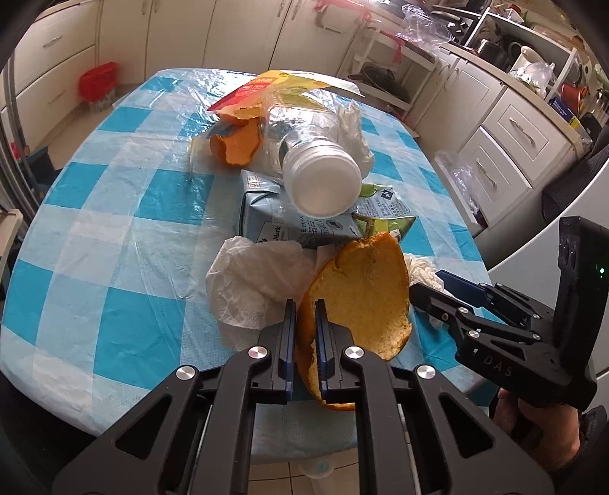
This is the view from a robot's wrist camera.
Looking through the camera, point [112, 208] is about 13.6 cm away.
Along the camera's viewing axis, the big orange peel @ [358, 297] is 13.3 cm out.
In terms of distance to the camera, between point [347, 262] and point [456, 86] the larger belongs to point [456, 86].
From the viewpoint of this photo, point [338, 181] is 10.8 cm away.
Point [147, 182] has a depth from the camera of 15.9 cm.
